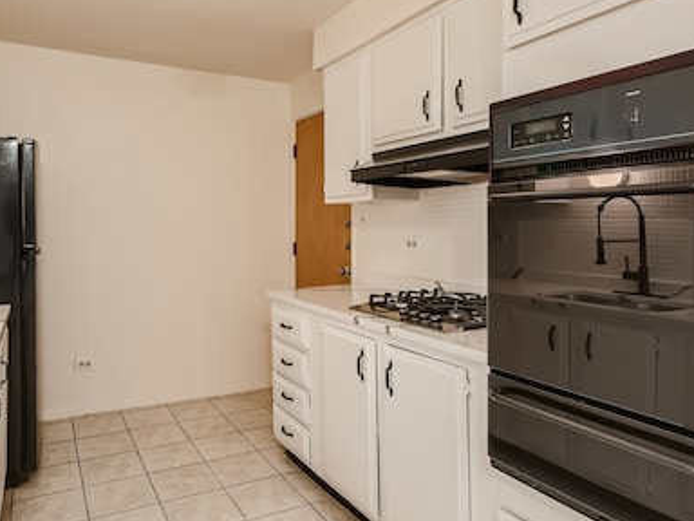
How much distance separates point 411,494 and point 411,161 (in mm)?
1302

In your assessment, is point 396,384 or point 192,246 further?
point 192,246

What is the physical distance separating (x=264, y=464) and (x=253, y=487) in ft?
0.86

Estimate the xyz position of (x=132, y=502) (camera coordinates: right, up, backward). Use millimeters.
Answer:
(-1035, -1154, -2420)

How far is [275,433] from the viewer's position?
3.02 m

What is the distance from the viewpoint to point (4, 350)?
213 cm

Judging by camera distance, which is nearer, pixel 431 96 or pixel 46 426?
pixel 431 96

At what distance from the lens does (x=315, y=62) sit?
3.04 metres

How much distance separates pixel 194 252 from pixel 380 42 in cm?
207

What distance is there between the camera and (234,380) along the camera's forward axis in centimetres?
404

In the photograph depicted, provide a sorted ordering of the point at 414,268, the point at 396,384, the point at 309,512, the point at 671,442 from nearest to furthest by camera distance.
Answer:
the point at 671,442
the point at 396,384
the point at 309,512
the point at 414,268

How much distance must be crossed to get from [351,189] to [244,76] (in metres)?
1.71

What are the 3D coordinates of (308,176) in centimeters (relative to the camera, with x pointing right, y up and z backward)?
(-32, 67, -403)

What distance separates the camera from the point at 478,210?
2.54m

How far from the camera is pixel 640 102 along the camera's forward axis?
3.98 feet

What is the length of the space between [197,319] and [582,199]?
308 centimetres

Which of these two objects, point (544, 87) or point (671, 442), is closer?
point (671, 442)

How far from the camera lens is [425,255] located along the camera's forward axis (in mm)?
2839

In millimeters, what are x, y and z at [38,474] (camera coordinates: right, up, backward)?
(-1631, -1131, -2583)

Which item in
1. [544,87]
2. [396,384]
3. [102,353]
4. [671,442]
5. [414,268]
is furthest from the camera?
[102,353]

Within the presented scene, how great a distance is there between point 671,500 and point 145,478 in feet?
7.64

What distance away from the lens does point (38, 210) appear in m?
3.19

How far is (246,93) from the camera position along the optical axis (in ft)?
13.0
